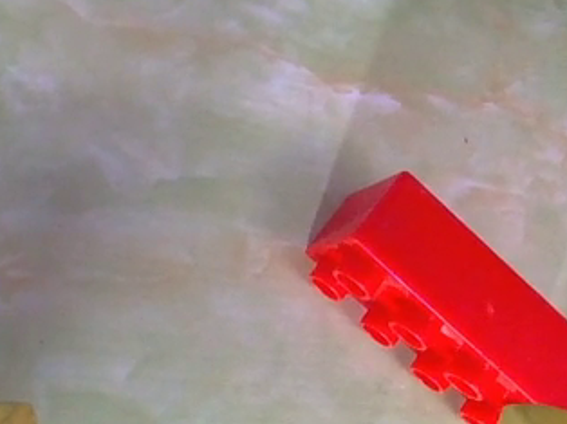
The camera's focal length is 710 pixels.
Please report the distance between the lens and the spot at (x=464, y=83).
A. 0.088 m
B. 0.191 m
B. 0.191 m
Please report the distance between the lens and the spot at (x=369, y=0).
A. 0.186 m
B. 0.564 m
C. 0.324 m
A. 0.186 m
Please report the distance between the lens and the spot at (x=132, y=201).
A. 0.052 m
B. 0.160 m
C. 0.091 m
B. 0.160 m
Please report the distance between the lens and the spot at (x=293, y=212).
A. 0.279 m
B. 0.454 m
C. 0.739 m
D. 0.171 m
D. 0.171 m
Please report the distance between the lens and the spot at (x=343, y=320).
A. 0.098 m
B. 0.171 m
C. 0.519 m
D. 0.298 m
B. 0.171 m
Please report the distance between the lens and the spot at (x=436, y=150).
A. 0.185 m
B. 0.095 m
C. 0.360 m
A. 0.185 m
